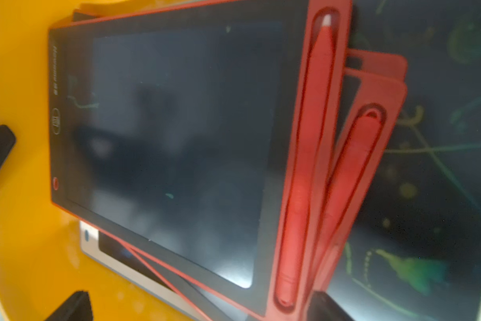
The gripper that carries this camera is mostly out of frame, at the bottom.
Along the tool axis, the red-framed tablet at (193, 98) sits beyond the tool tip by 8 cm.
